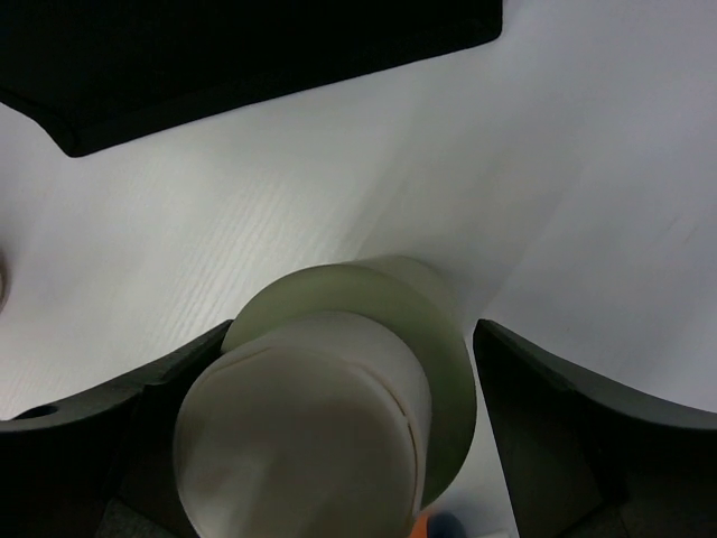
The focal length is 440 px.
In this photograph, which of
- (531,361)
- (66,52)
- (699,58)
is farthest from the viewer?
(699,58)

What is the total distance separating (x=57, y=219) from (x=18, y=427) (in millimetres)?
247

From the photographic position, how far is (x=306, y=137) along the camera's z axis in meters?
0.23

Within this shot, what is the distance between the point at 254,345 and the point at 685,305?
21.1 cm

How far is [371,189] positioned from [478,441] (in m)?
0.14

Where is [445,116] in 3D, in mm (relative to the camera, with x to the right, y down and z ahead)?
(41, -79, 218)

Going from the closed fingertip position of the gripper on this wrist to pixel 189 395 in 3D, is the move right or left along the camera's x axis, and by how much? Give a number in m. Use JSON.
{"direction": "left", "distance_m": 0.030}

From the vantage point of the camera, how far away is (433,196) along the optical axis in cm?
22.2

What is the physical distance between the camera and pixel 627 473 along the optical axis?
6.3 cm

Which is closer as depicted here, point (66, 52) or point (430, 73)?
point (66, 52)

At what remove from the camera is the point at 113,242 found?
0.26m

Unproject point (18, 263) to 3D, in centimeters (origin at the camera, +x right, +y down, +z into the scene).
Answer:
(-21.4, -0.6, 26.9)

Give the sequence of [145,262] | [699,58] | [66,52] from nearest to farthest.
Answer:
1. [66,52]
2. [699,58]
3. [145,262]

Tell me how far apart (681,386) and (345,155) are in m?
0.20

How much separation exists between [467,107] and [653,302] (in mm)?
129

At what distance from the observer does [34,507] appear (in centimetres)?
5.9

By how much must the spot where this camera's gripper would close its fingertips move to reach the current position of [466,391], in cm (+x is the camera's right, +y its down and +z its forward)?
(2.7, 0.9, -4.4)

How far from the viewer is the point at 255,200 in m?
0.24

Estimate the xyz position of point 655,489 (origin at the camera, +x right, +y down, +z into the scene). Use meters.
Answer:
(0.039, 0.029, 0.058)

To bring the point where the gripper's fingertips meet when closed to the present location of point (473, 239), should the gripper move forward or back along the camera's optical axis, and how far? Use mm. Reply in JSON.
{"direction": "forward", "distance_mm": 70}

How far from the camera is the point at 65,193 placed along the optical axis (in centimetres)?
26.0

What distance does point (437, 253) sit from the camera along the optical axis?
223 millimetres

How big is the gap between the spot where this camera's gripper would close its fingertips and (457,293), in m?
0.09

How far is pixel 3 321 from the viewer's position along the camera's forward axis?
10.79 inches

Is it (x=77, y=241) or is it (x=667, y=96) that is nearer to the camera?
(x=667, y=96)

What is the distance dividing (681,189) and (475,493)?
17.9cm
